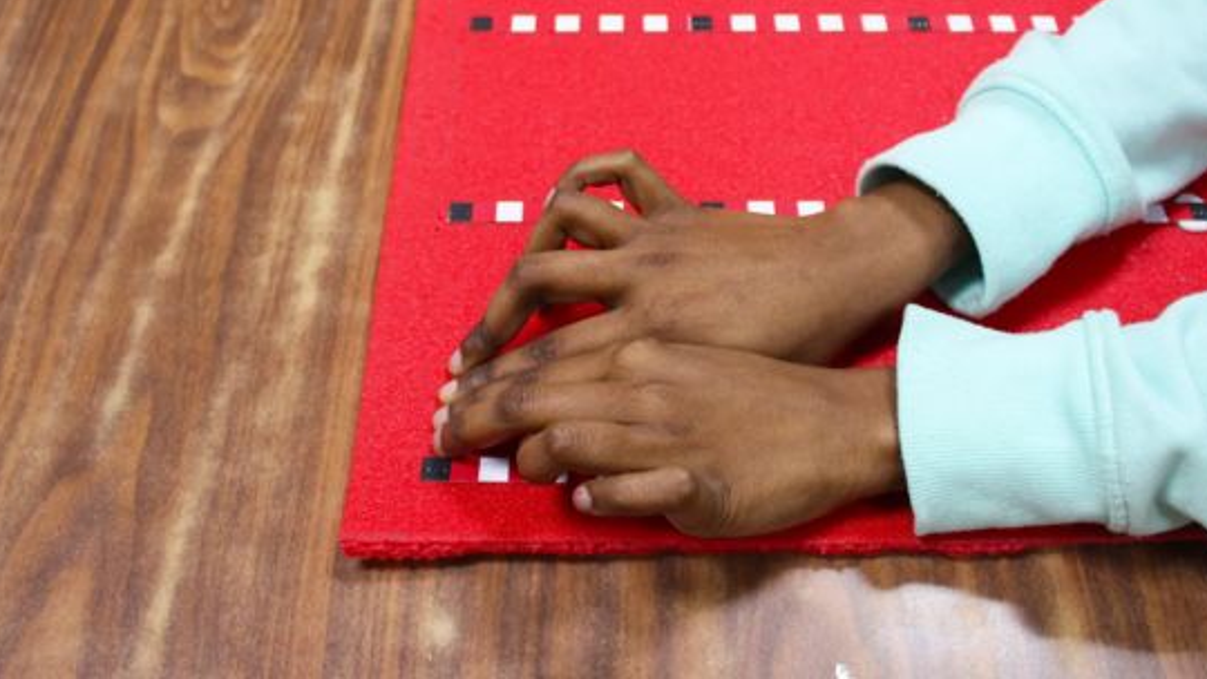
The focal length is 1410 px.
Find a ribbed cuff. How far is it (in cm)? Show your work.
Location: (1002, 427)
Edges: (901, 347), (1123, 523)
Size in pixels = √((1123 - 901)² + (523 - 347)²) = 283 px
Physical size ≈ 10.0 cm
Depth = focal length × physical size / size in pixels = 1410 × 10.0 / 283 = 49.8 cm
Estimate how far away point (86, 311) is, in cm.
56.6
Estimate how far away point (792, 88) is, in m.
0.642
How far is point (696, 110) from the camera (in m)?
0.631
